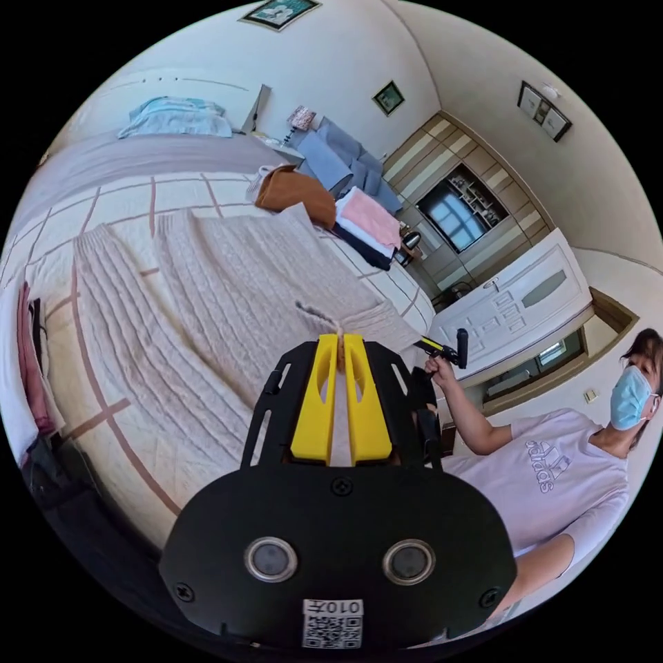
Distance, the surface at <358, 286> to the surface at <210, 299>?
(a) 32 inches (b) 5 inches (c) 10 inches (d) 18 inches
(d) 18 inches

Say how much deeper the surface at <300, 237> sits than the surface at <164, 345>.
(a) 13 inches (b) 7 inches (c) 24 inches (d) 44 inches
(a) 13 inches

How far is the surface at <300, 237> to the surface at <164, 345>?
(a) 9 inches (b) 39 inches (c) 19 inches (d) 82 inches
(c) 19 inches

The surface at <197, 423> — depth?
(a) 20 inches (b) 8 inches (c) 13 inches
(b) 8 inches

